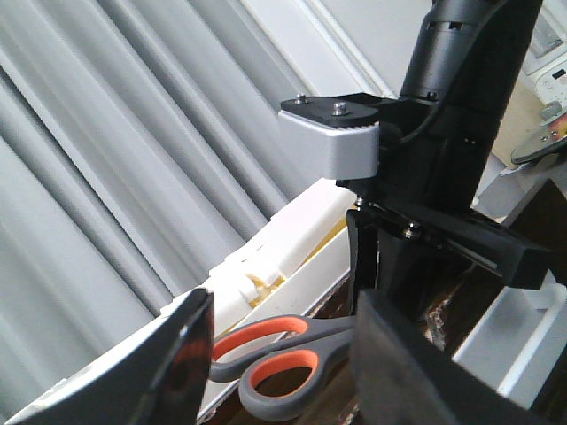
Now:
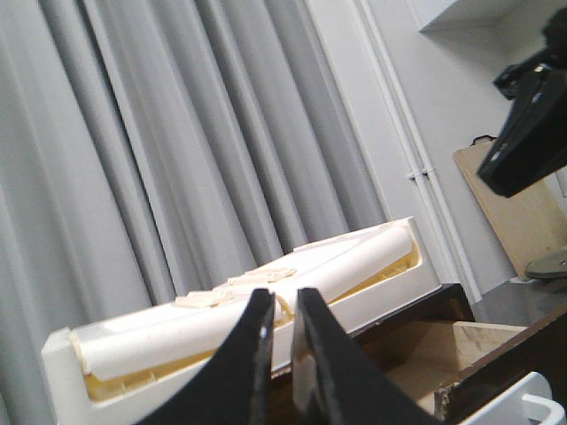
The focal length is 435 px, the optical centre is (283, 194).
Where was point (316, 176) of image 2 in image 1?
[279, 136]
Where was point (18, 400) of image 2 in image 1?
out of view
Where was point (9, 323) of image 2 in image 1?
[18, 384]
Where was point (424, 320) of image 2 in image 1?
hidden
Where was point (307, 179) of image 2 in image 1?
[271, 142]
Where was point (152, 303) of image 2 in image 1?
[155, 316]
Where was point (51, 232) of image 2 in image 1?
[28, 282]
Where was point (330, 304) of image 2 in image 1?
[304, 261]
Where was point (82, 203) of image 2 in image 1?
[48, 242]
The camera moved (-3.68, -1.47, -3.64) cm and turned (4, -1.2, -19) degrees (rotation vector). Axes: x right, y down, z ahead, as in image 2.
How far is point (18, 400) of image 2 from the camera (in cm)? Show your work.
In image 1: out of view, so can't triangulate
Estimated depth: about 69.3 cm
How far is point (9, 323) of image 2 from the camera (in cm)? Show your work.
In image 1: (18, 384)
Lens distortion: small
Corrected for the turn = (18, 384) rotated by (-4, 1.2, 19) degrees = (-29, 320)
Shift in x = -29 - 9 = -38 px
Pixels from centre = -29 - 283 = -312 px
Depth = (focal length * move right - pixels from centre * move ahead) / shift = (435 * (-3.68) - (-312) * (-3.64)) / (-38) = (-1600.8 - 1135.68) / (-38) = -2736.48 / (-38) = 72.0 cm
